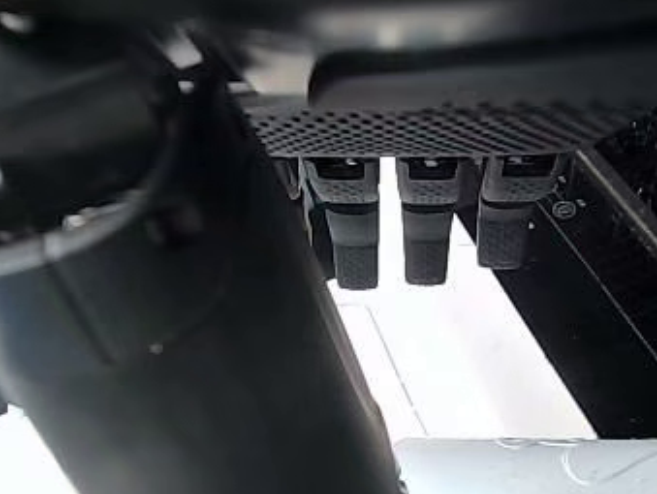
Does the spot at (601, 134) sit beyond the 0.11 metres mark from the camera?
No.
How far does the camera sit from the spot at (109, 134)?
0.051 metres or so.
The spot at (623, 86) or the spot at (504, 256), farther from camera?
The spot at (504, 256), by depth.
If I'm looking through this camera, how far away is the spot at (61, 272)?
It's 0.049 metres away.
